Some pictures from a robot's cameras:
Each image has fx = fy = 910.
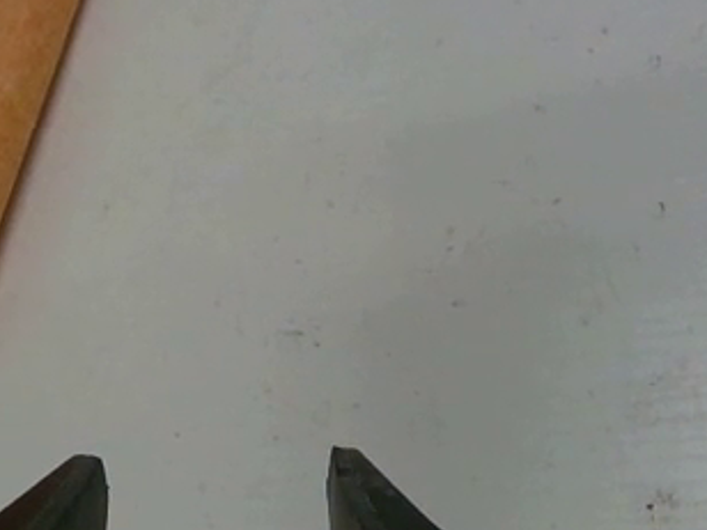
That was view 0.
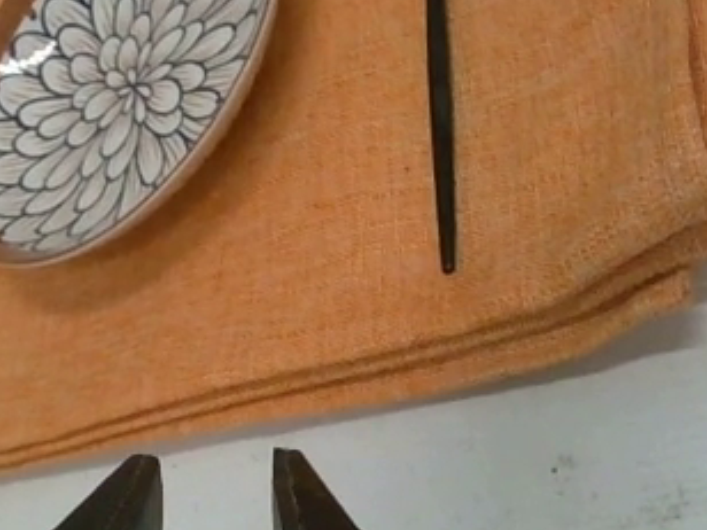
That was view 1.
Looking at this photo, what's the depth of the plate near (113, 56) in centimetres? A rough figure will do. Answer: 44 cm
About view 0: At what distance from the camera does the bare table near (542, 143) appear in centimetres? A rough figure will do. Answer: 27 cm
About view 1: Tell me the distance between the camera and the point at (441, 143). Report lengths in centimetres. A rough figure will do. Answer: 31 cm
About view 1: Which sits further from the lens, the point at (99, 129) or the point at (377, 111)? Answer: the point at (99, 129)
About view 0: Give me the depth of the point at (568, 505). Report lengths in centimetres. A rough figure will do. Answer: 23 cm
